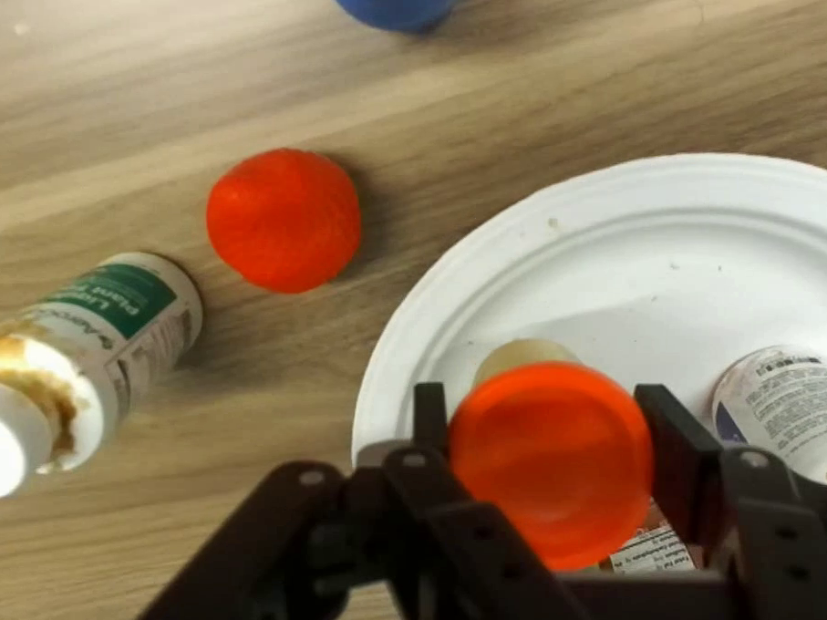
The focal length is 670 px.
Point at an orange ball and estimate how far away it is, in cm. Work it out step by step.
Pixel: (286, 221)
Edges: (205, 221), (360, 221)
Span in pixels = 360 - 205 = 155 px
Actual span ≈ 4.3 cm
Depth = focal length * actual span / span in pixels = 670 * 4.3 / 155 = 18.6 cm
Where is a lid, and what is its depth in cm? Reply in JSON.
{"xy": [550, 466], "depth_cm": 15.8}
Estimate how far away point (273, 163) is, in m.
0.184
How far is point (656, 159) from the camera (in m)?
0.192
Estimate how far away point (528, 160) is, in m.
0.214
